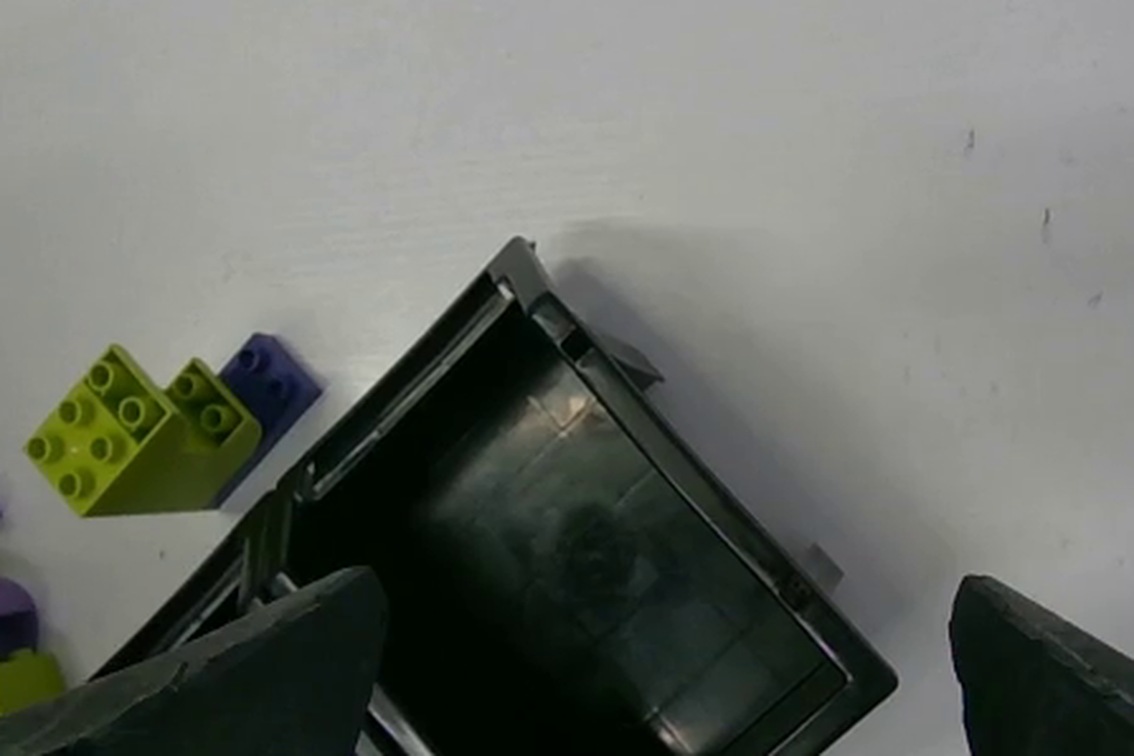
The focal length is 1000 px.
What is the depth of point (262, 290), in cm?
37.1
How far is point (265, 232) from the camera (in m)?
0.37
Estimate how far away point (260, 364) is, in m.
0.36
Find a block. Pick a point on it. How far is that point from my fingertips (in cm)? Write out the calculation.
Where the fingertips would meet: at (661, 598), depth ≈ 14.9 cm
Block: at (128, 447), depth ≈ 30.7 cm
Forward = object depth - fingertip depth = 30.7 - 14.9 = 15.8 cm
Right of the fingertips ≈ -17.1 cm
Down from the fingertips ≈ -2.7 cm
Total distance = √(forward² + right² + down²) = √(15.8² + (-17.1)² + (-2.7)²) = 23.4 cm
